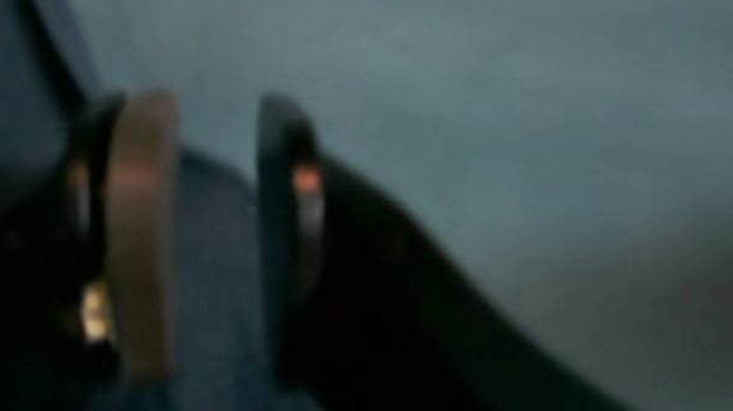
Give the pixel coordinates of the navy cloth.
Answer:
[210, 311]

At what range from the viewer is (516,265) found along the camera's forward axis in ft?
0.593

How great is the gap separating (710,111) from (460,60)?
0.195ft

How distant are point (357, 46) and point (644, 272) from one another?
0.298 feet

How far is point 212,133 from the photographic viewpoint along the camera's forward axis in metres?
0.187

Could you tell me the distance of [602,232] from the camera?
181 mm

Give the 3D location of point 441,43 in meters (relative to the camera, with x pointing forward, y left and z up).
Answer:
(0.189, -0.019, 0.044)

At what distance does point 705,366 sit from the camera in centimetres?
17.7

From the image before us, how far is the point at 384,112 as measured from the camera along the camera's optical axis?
18.7 cm

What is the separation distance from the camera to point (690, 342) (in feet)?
0.583

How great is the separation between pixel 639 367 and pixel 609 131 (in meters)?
0.057

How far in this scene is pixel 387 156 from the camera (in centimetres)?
18.5

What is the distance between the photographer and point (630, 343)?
0.178 metres

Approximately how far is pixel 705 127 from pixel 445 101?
0.061 metres

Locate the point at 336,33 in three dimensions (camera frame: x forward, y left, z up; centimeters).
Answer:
(19.0, 0.9, 4.9)
